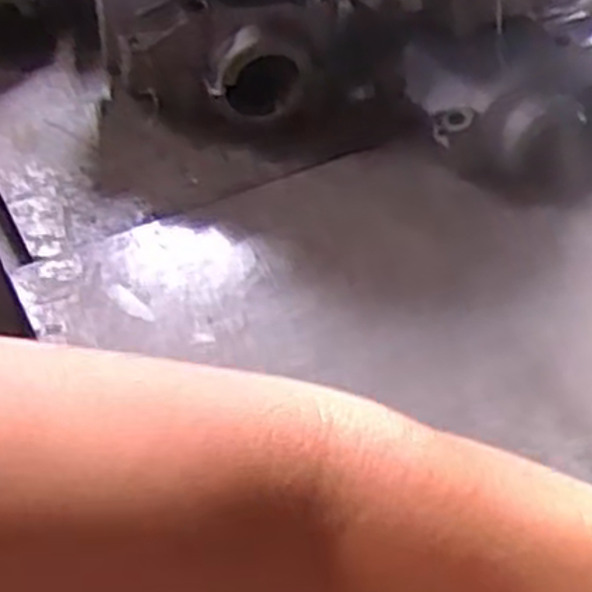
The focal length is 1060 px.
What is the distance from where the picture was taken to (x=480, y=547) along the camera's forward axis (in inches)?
10.69

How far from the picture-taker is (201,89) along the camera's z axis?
0.649 metres

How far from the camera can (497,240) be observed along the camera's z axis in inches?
24.63

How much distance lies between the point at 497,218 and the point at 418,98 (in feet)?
0.301

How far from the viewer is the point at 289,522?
10.33 inches

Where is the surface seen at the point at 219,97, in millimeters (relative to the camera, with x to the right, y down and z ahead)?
(-47, -123, 650)

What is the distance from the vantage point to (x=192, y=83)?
25.47 inches

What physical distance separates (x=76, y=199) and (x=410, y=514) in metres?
0.403

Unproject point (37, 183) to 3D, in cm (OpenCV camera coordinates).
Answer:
(-15.5, -6.8, 62.6)

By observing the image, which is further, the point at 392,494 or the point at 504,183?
the point at 504,183

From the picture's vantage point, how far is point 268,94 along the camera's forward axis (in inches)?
25.48

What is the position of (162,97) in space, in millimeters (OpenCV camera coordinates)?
(-84, -125, 658)

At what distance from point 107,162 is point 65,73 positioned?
78 mm

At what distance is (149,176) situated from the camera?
2.134 feet

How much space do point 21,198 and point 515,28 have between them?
30.9cm

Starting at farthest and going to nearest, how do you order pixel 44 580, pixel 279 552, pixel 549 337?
pixel 549 337 → pixel 279 552 → pixel 44 580

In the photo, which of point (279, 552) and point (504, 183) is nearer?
point (279, 552)

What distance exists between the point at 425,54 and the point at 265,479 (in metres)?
0.459

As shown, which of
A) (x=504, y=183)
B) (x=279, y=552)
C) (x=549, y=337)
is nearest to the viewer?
(x=279, y=552)

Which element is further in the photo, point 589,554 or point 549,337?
point 549,337

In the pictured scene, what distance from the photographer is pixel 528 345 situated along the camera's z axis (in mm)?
589

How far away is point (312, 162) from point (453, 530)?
42.4cm

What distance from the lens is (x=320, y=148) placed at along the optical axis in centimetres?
67.5
